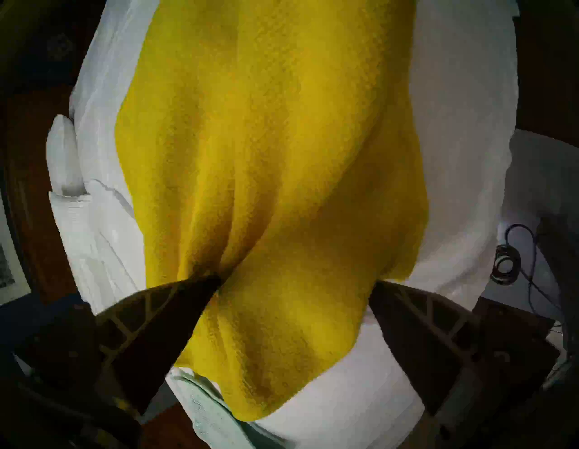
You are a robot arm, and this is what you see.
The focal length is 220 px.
Q: Compared with pixel (91,234), is pixel (254,278) closer to the camera? Write 1 for yes and 0 for no.
A: 1
Q: please estimate depth for pixel (333,316)
Reply in plain English.
A: The depth of pixel (333,316) is 9.0 centimeters.
Q: Depth reading at pixel (116,97)? Reply in plain English.
A: The estimated depth of pixel (116,97) from the camera is 23.5 centimeters.
Q: What's the distance to pixel (347,398) from the camera position? Reply in plain English.
A: The distance between the lens and pixel (347,398) is 12.2 centimeters.
Q: Is it pixel (276,290) or pixel (74,155) that's closer to the camera? Reply in plain English.
A: Weighing pixel (276,290) against pixel (74,155) for camera distance, the nearer is pixel (276,290).
Q: dist pixel (333,316) to pixel (91,234)? Reply in plain English.
A: The direct distance between pixel (333,316) and pixel (91,234) works out to 126.0 centimeters.
